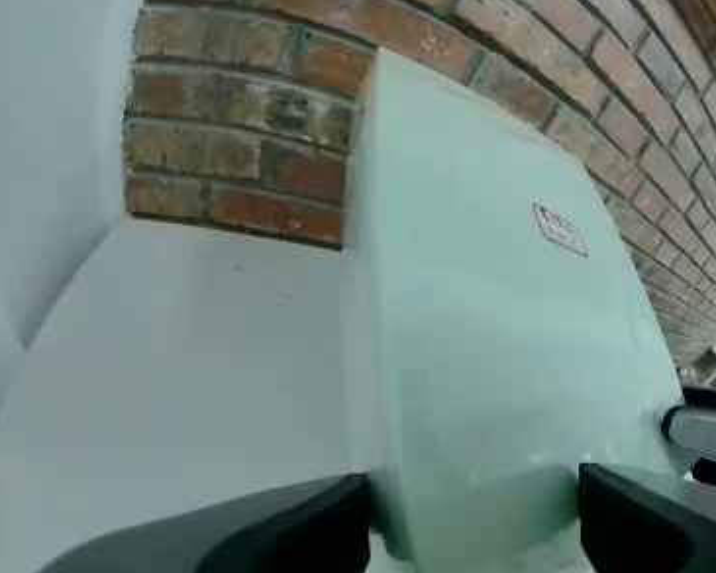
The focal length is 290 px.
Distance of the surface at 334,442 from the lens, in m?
It's roughly 0.210 m from the lens.
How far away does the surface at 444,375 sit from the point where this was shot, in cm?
Looks like 7.8 cm.
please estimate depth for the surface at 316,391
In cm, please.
I'd estimate 24.0 cm.
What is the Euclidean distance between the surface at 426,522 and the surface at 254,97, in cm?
Best guess: 36.6 cm.
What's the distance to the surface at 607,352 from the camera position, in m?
Depth: 0.094 m.
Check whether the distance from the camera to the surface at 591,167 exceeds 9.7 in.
Yes
